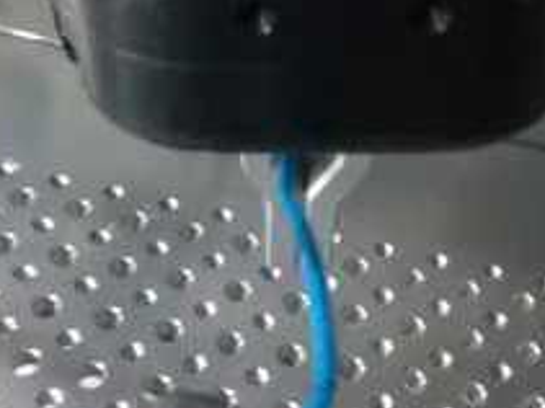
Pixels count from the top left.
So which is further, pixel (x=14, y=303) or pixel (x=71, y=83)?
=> Pixel (x=71, y=83).
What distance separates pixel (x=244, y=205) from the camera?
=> About 288 millimeters.
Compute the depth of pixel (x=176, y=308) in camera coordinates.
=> About 256 millimeters.
